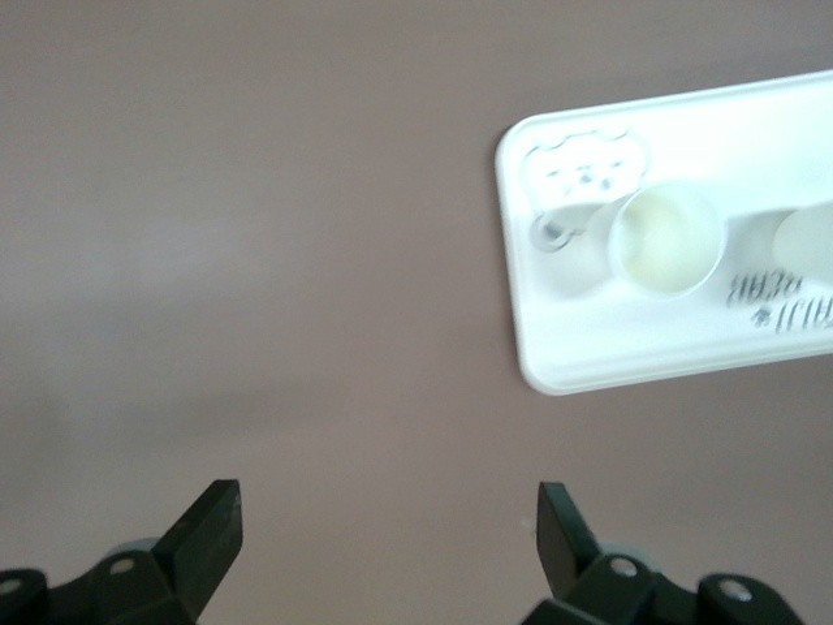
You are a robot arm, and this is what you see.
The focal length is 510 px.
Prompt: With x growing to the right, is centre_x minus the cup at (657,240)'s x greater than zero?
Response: no

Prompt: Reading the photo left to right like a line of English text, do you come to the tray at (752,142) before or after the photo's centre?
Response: after

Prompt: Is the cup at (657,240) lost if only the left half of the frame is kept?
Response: yes

